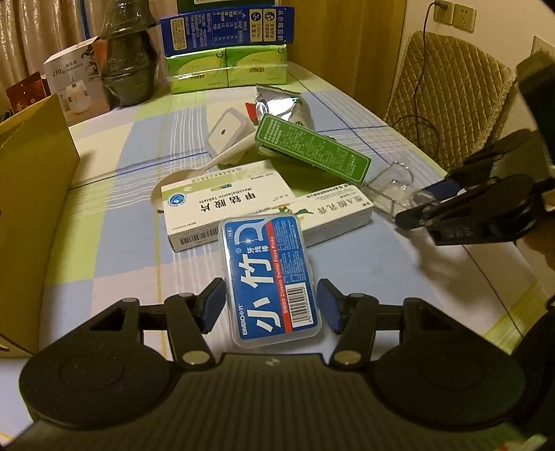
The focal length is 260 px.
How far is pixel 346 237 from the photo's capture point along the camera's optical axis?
0.776 ft

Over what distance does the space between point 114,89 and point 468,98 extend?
920 mm

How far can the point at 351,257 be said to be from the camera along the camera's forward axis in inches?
8.70

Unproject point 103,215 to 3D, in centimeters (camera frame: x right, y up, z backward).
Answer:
(-19.7, 0.6, -25.7)

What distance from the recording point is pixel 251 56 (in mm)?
472

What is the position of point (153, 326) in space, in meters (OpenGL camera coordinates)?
(-0.048, -0.043, -0.091)

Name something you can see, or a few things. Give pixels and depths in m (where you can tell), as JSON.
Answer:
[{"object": "blue dental floss pick case", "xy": [271, 277], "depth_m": 0.142}, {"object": "white plastic scoop", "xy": [232, 151], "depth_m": 0.292}, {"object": "checked tablecloth", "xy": [114, 214], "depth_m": 0.258}, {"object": "silver foil pouch", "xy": [284, 107], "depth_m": 0.338}, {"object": "green carton", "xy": [312, 149], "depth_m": 0.239}, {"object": "clear plastic box", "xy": [391, 187]}]

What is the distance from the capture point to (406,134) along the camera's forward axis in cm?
80.7

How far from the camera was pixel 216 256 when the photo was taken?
221mm

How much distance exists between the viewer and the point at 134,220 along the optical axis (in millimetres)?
252

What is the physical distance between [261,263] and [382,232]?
150 millimetres

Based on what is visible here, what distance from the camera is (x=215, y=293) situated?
0.12 metres

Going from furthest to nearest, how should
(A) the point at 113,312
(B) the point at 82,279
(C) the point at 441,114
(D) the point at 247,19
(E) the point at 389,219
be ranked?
(C) the point at 441,114 → (D) the point at 247,19 → (E) the point at 389,219 → (B) the point at 82,279 → (A) the point at 113,312

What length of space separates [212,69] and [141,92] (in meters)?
0.17

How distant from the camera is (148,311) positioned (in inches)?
3.55

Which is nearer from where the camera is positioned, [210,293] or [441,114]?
[210,293]

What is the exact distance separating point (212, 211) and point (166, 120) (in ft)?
0.97

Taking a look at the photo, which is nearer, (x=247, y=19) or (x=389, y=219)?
(x=389, y=219)
